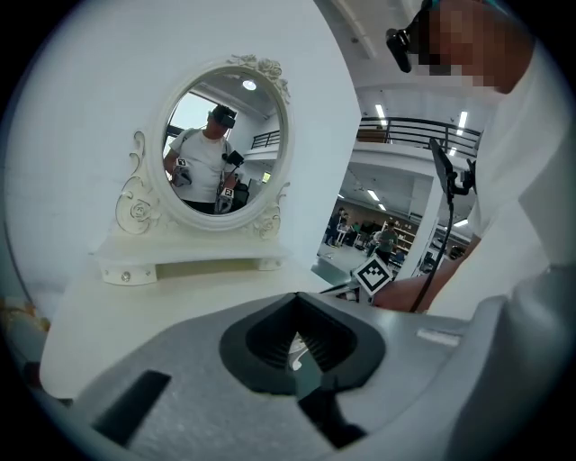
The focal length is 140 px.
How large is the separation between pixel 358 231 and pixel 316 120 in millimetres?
5554

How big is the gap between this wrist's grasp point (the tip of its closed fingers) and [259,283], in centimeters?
49.6

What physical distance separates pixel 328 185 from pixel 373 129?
141.00 inches

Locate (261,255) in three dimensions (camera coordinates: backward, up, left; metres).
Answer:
(-0.596, -0.119, 0.135)

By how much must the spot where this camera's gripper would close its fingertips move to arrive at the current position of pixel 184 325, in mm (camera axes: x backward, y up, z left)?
(58, 2, 64)

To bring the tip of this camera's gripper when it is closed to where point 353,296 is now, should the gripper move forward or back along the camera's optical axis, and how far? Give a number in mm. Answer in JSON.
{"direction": "forward", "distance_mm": 171}

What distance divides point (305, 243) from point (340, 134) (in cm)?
93.7

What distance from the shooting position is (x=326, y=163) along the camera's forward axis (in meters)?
0.917

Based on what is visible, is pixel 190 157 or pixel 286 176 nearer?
pixel 190 157

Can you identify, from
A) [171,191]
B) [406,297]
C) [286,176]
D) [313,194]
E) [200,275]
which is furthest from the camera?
[313,194]

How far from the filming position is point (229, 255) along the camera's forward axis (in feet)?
1.615

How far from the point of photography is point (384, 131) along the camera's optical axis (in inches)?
106.17

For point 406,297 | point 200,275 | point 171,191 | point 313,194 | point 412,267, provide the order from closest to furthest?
point 406,297, point 171,191, point 200,275, point 313,194, point 412,267

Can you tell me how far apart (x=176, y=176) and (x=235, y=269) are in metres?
0.442

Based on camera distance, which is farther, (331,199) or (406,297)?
(331,199)

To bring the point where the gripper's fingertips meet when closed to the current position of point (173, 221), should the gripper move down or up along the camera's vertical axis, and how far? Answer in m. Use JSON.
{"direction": "up", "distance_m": 0.079}

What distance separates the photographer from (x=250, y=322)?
64mm

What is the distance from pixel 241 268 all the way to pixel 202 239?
21.8cm

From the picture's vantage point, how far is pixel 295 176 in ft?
2.439

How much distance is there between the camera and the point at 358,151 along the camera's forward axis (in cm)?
305.5

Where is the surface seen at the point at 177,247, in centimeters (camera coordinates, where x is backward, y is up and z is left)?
(-39.0, -6.3, 39.6)

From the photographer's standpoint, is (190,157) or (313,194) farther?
(313,194)

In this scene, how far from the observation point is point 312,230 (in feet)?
3.609

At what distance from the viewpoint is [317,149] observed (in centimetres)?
79.2

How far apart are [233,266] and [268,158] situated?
53.7 centimetres

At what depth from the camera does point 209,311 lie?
32.5cm

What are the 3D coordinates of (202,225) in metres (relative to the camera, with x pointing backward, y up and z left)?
(-0.475, 0.013, 0.346)
